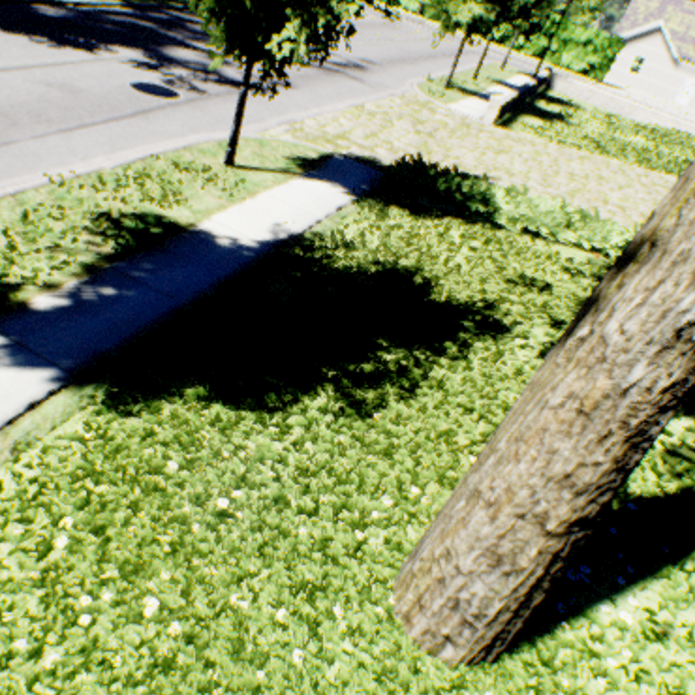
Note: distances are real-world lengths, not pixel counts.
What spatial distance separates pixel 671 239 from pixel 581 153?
2004cm

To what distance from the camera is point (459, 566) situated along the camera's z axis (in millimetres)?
3697

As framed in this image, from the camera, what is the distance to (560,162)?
1864 centimetres

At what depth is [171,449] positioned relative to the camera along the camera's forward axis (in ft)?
16.7

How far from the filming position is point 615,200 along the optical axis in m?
16.0

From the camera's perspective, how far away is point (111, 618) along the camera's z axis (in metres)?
3.74

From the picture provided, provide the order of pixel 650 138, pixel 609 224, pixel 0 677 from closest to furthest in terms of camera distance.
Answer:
1. pixel 0 677
2. pixel 609 224
3. pixel 650 138

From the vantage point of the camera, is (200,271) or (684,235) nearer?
(684,235)

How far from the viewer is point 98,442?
4.92 m

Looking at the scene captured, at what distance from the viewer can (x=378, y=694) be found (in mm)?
3735

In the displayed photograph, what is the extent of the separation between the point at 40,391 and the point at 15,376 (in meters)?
0.29

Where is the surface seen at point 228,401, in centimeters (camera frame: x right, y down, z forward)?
(-116, 51, 570)

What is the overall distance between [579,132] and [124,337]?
2485cm

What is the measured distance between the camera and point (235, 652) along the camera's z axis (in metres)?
3.74

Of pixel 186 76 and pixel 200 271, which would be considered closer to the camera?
pixel 200 271

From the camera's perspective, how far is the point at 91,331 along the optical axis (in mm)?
6037

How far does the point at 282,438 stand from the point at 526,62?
49.7 m

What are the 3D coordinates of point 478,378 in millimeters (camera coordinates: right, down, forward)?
(1486, 359, 7052)

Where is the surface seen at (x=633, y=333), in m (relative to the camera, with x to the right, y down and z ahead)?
(1.28, -0.06, 2.78)

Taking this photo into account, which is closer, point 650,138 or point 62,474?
point 62,474

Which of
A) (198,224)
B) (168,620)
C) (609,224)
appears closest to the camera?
(168,620)

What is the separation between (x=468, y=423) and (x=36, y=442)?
160 inches

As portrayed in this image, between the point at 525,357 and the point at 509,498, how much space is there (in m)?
4.65
